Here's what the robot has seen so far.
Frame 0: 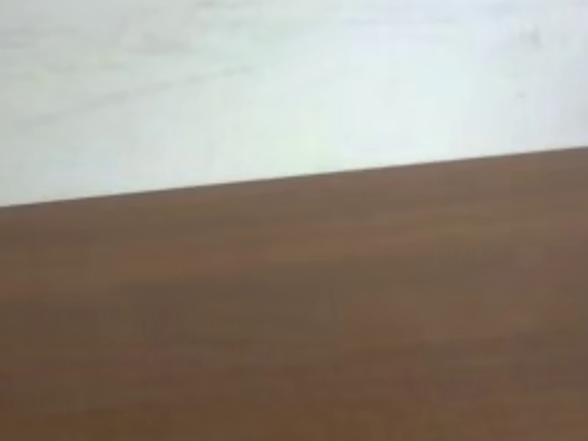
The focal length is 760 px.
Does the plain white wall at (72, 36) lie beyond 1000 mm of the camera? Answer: No.
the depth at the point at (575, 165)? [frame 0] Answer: 700 mm.
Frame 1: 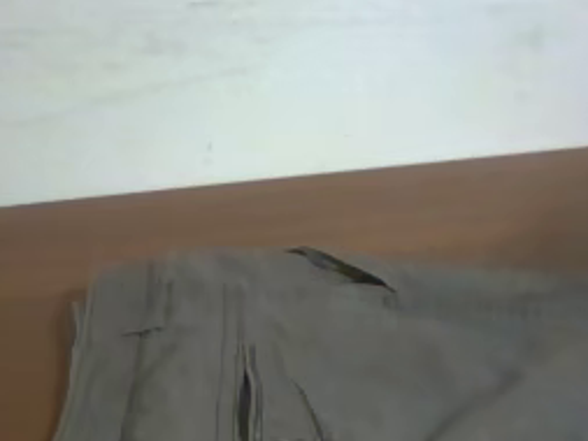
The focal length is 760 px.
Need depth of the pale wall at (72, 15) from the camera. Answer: 555 mm.
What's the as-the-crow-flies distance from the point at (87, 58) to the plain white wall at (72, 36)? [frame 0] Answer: 20 mm.
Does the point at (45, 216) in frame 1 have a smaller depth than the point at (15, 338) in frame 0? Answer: No.
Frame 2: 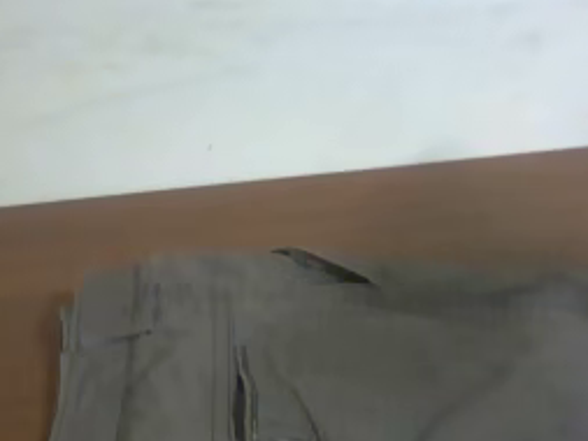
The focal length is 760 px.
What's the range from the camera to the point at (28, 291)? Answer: 475 mm.
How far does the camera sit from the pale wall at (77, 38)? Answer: 562 mm.
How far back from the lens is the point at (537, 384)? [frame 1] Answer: 414 mm.
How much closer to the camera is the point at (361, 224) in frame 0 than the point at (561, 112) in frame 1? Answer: 135 mm.
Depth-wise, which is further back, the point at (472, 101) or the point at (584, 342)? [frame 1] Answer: The point at (472, 101).
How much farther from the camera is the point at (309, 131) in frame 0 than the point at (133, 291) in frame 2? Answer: 175 mm.
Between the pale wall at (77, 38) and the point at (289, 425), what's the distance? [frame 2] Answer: 345 mm.
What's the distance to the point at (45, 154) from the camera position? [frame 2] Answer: 589 mm.
